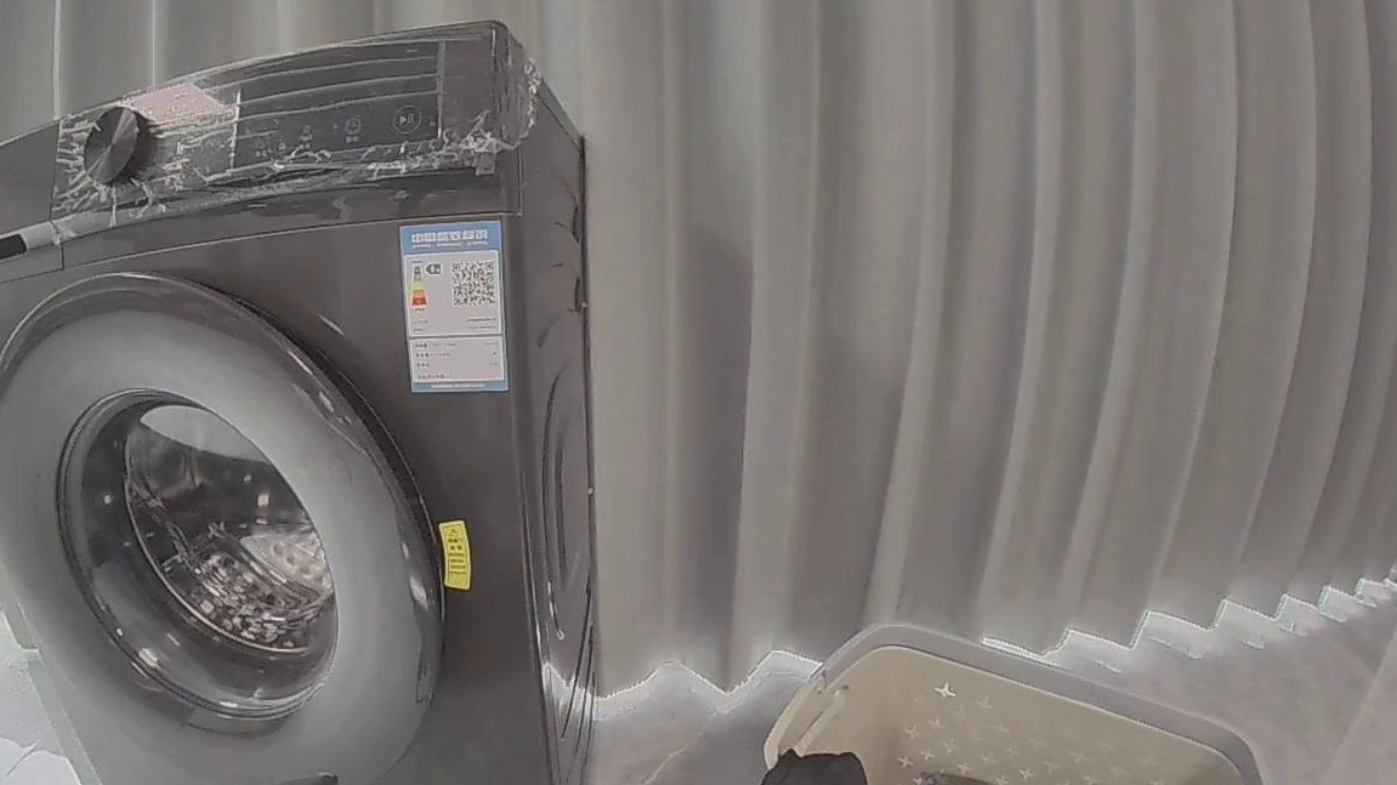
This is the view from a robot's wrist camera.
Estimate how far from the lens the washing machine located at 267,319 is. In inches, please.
Approximately 16 in.
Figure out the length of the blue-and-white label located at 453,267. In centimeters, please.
Approximately 11 cm.
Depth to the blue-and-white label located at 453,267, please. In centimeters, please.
Approximately 38 cm.
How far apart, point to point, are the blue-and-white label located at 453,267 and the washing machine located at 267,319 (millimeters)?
Approximately 142 mm.
